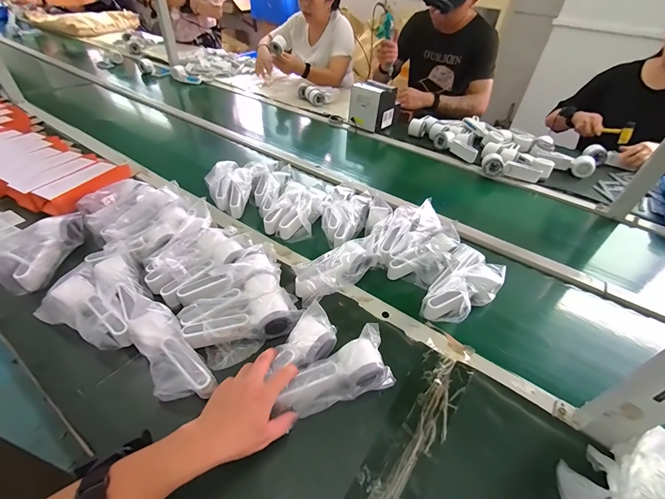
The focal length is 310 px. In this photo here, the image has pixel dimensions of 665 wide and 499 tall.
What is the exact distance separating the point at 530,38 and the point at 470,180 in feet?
5.968

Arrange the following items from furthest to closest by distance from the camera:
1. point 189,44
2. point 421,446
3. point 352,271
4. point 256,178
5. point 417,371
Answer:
1. point 189,44
2. point 256,178
3. point 352,271
4. point 417,371
5. point 421,446

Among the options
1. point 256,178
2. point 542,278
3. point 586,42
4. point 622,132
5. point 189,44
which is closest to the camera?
point 542,278

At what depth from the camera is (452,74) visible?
1.379m

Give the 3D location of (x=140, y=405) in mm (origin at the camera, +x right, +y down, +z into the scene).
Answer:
(-274, 223, 448)

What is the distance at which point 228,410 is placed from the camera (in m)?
0.365

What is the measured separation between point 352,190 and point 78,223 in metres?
0.611

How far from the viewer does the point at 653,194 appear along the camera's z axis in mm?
932

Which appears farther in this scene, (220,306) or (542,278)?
(542,278)

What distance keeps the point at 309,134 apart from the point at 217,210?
4.960 ft

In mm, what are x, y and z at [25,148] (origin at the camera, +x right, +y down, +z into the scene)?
(-832, -273, 850)

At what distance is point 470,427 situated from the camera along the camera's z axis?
1.414 feet

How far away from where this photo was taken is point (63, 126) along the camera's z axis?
3.602 ft

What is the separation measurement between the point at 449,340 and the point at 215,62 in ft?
5.717

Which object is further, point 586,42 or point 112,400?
point 586,42

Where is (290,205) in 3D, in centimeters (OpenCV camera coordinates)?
(-9.6, -10.2, 72.4)

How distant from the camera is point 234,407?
36.5cm

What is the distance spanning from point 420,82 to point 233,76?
953mm

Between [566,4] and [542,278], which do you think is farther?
[566,4]

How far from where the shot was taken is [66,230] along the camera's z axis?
633 millimetres

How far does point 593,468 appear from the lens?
377 millimetres

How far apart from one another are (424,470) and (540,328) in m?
0.372

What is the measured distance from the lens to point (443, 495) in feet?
1.235
